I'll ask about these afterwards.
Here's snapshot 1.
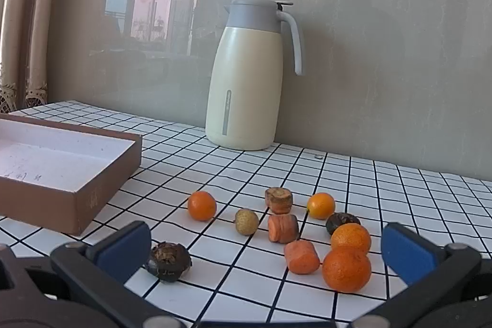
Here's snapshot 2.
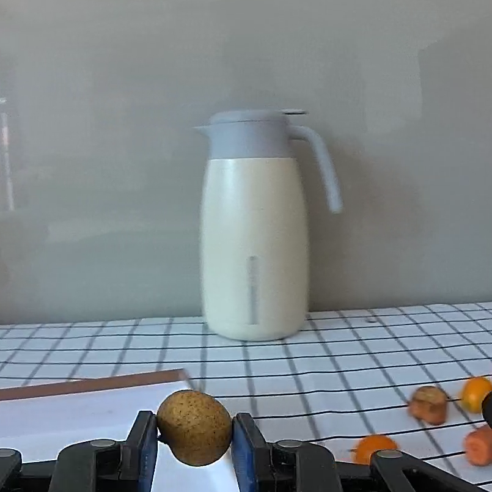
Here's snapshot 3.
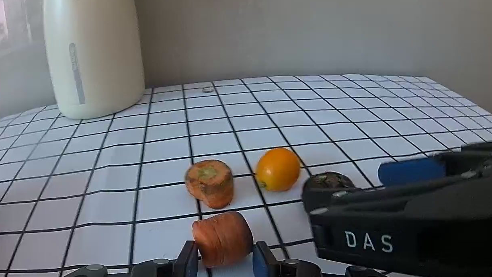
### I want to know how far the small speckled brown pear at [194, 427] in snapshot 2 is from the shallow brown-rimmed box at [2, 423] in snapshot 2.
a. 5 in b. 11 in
b

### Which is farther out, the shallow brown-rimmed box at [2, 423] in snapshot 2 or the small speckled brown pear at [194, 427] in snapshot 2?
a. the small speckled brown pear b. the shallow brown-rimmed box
b

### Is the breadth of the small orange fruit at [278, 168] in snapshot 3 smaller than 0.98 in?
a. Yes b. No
b

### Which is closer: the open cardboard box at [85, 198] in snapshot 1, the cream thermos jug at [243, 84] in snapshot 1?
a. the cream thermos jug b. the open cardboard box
b

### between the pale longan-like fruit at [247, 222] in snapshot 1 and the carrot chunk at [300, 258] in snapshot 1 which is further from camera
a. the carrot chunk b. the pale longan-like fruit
b

